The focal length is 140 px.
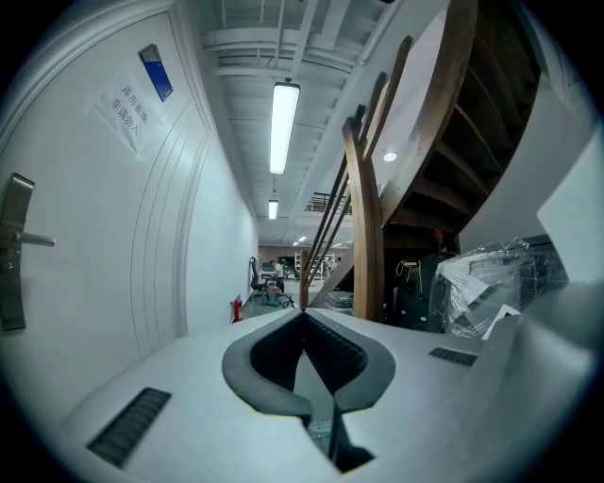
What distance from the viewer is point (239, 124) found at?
1.566 metres

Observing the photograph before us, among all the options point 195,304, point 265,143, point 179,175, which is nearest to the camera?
point 179,175

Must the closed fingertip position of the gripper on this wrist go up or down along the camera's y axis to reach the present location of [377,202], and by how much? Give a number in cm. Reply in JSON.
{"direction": "up", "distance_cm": 38.7}

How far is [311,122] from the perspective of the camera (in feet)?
5.251

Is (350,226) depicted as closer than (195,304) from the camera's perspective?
No

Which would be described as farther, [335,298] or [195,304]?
[335,298]

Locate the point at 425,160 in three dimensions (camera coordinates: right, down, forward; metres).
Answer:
(0.779, -0.518, 0.674)

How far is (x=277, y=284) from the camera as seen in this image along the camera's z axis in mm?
4196

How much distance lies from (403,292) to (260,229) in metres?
3.939

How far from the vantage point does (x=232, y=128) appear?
1.610 m

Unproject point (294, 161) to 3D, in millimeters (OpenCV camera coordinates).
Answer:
(-165, -1502, 2474)

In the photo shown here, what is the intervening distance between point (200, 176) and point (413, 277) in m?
2.194

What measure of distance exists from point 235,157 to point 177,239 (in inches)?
71.80

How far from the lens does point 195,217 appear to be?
112.9 centimetres

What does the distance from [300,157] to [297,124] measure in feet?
2.300

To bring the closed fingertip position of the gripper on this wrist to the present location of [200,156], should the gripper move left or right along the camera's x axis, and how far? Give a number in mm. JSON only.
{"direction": "left", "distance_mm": 909}

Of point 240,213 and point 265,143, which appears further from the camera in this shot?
point 240,213

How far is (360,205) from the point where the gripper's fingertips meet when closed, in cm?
116.9

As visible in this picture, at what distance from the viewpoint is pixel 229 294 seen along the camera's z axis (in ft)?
7.216

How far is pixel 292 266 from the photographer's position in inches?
169.64

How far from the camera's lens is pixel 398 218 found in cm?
108.1

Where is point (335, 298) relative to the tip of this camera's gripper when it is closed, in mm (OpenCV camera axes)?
(346, 586, 1391)

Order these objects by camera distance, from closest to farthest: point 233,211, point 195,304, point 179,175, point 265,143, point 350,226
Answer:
point 179,175 < point 195,304 < point 265,143 < point 233,211 < point 350,226

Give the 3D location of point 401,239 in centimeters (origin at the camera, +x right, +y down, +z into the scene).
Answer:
(107.6, -2.4, 138.7)

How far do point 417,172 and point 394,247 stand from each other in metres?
0.841

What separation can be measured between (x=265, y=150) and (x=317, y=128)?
95.3 centimetres

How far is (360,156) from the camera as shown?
1.177m
